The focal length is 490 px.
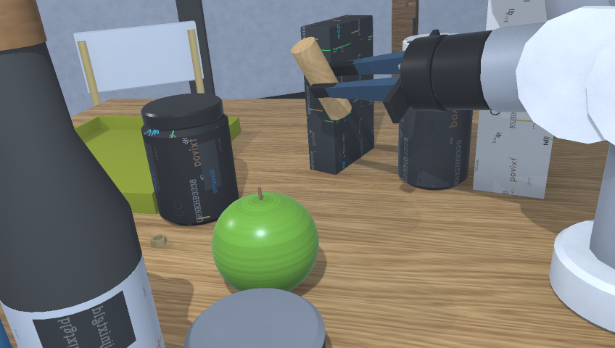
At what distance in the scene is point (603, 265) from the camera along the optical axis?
32.5 cm

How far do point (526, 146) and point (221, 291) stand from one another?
31.7 cm

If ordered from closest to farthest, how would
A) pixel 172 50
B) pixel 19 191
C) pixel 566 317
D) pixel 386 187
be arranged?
pixel 19 191
pixel 566 317
pixel 386 187
pixel 172 50

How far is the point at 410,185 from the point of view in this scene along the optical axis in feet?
1.744

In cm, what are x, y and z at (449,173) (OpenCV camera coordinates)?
(14.7, 0.0, 50.5)

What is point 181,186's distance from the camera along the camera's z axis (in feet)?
1.504

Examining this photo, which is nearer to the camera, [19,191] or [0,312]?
[19,191]

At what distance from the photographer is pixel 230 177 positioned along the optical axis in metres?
0.486

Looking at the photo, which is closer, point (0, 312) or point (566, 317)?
point (566, 317)

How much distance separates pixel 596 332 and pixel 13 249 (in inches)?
13.29

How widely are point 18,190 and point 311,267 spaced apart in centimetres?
22.1

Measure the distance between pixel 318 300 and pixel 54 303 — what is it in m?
0.209

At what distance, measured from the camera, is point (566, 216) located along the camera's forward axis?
1.485ft

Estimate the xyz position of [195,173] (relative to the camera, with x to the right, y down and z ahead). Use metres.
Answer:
(-0.105, 0.000, 0.455)

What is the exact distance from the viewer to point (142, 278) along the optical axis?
0.223 metres

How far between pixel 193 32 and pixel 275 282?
1619 mm

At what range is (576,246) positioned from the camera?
1.141 ft

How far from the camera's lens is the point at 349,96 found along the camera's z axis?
1.470 feet

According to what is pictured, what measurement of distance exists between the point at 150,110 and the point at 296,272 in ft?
0.711

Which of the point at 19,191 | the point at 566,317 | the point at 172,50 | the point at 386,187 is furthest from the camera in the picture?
the point at 172,50

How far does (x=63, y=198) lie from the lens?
18.7 centimetres

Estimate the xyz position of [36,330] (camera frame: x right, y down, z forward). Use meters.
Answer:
(-0.110, 0.063, 0.197)
